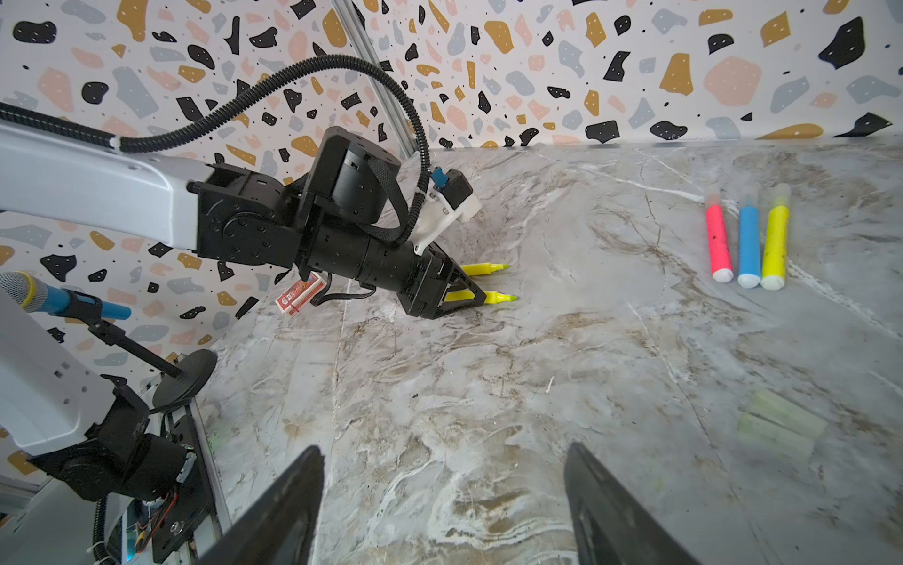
Does the pink pen at pixel [722, 271] appear somewhere other than left of the photo's centre?

yes

For the pink pen at pixel [722, 271] to stay on its side of the gripper but get farther away, must it move left or right in the camera's view?

right

If you covered the right half of this photo with your hand, would most of the blue pen at pixel [750, 257] still be visible?

no

